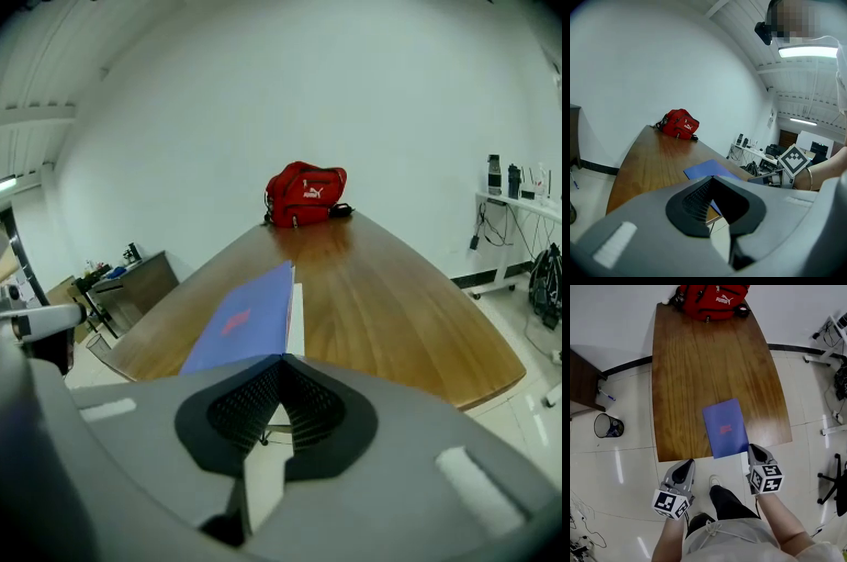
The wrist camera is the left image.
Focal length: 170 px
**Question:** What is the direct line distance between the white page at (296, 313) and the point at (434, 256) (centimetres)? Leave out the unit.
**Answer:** 122.8

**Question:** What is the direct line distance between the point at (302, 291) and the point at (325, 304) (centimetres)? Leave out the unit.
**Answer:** 5.3

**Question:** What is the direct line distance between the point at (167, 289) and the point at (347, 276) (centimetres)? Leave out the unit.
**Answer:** 148.6

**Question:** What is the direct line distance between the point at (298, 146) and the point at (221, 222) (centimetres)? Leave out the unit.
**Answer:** 66.3

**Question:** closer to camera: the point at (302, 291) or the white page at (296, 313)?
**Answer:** white page at (296, 313)

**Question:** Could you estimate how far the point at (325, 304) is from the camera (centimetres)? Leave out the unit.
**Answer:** 22.8

